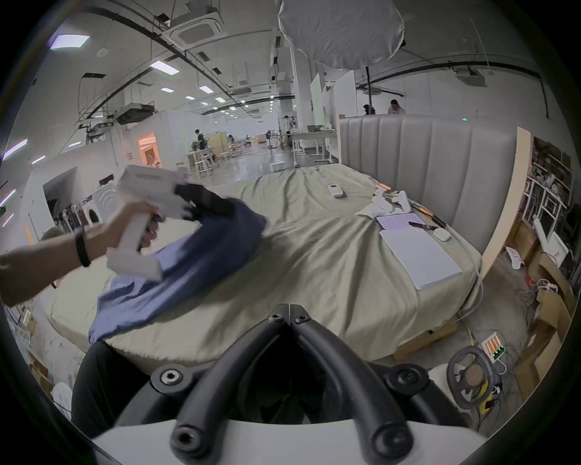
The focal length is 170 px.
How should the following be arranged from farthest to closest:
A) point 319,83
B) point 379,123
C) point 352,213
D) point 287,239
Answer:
1. point 319,83
2. point 379,123
3. point 352,213
4. point 287,239

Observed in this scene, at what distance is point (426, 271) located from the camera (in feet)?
0.992

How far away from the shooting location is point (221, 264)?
35.5 cm

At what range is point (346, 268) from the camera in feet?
1.161

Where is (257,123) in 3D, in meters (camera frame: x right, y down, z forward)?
(-1.449, -4.675, 6.362)

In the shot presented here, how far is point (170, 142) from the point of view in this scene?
5156 millimetres

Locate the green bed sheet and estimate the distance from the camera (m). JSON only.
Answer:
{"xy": [315, 268], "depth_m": 0.375}

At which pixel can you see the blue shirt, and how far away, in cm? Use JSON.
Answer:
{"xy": [188, 268], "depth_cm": 32.8}

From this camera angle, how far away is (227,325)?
0.886 feet

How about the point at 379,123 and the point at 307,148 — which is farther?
the point at 307,148

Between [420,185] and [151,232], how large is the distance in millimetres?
836

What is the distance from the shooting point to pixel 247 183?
1.024 metres

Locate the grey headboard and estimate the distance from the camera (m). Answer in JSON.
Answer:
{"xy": [424, 164], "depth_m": 0.475}

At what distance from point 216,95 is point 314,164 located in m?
6.166

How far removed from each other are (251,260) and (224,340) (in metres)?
0.209

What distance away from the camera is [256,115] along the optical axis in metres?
6.201

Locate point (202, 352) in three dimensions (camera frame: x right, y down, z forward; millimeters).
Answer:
(-152, 206, 223)

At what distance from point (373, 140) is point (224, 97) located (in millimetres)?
8027

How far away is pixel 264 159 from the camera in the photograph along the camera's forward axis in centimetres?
490.2

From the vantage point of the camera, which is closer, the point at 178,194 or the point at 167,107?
the point at 178,194
